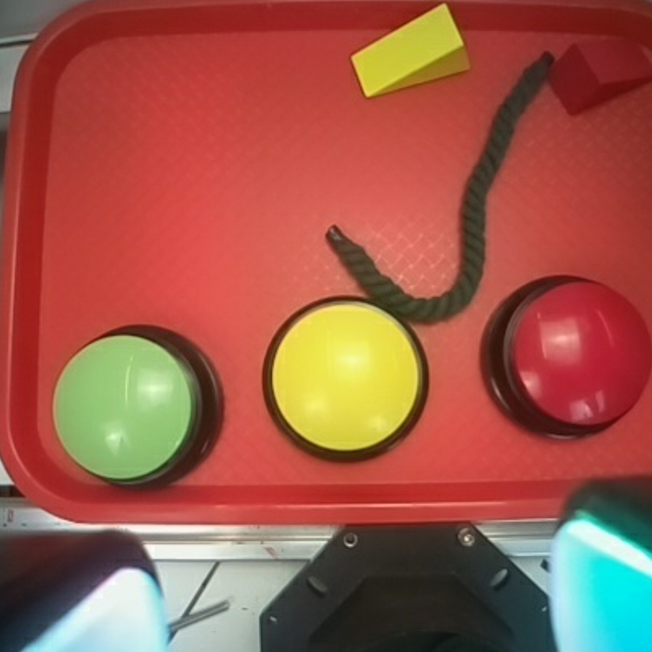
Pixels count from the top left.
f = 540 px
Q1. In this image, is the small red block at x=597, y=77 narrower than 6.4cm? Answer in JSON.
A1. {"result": true}

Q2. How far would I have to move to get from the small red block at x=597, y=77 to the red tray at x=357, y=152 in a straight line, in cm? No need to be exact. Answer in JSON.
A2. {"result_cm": 14}

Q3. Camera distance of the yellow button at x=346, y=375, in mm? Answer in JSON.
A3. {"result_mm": 259}

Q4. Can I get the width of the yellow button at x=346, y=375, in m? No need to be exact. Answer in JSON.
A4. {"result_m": 0.08}

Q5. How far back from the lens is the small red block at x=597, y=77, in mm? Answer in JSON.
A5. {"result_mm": 291}

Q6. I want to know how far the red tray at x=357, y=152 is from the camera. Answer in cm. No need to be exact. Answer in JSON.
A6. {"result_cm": 31}

